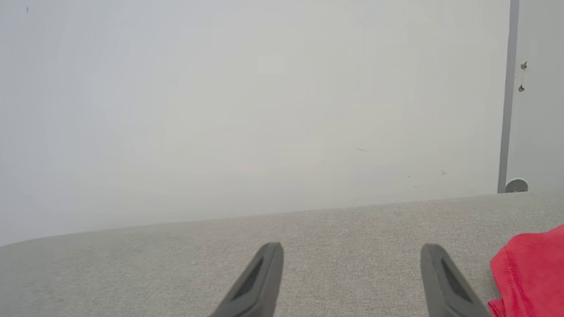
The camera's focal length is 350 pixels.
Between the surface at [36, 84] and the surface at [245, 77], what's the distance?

405 mm

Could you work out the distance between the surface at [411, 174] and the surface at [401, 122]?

106 mm

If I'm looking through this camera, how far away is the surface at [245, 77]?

646 mm

